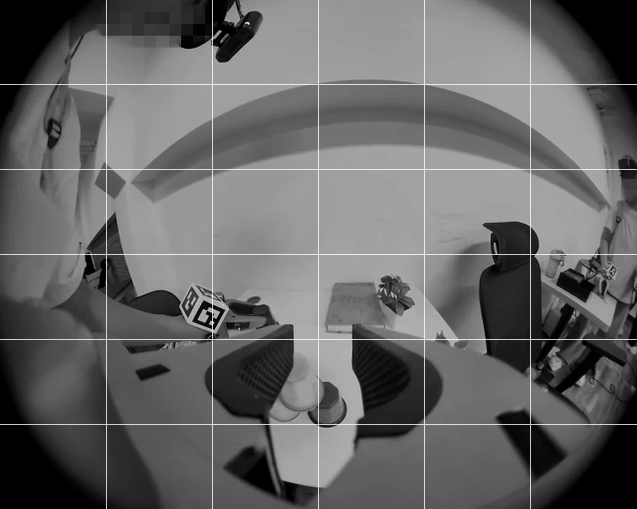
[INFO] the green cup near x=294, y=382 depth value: 0.16 meters
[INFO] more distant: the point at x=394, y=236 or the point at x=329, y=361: The point at x=394, y=236
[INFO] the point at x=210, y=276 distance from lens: 0.73 meters
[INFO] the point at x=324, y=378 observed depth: 0.28 meters
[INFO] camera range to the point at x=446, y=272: 0.56 meters
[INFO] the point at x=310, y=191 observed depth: 0.54 meters
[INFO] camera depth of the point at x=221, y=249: 0.67 meters
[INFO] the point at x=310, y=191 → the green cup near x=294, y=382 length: 0.55 meters
